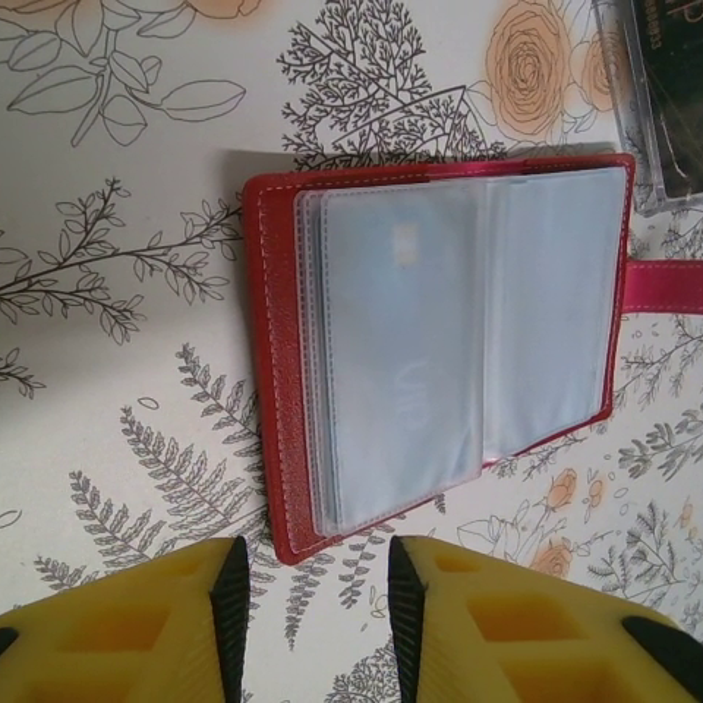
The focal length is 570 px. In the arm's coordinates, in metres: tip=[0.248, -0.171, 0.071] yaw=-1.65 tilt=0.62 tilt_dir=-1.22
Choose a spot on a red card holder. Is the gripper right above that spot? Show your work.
Red card holder: at (649, 286)
Spot straight below the gripper: (188, 450)
Error right in the picture ≈ 0.181 m
Error up in the picture ≈ 0.030 m
Picture right, in the arm's axes = (cos(yaw), sin(yaw)) = (cos(-1.65), sin(-1.65)) = (-0.079, -0.997)
Picture up, in the arm's axes = (-sin(yaw), cos(yaw)) = (0.997, -0.079)
Move = error right × picture right + error up × picture up = 0.181 × (-0.079, -0.997) + 0.030 × (0.997, -0.079) = (0.016, -0.183) m
New position = tip + move = (0.248, -0.171) + (0.016, -0.183) = (0.264, -0.354) m
Distance to move = √(0.016² + (-0.183)²) = 0.184 m
Lined up (within 0.02 m)? 0.184 ≥ 0.02, so no
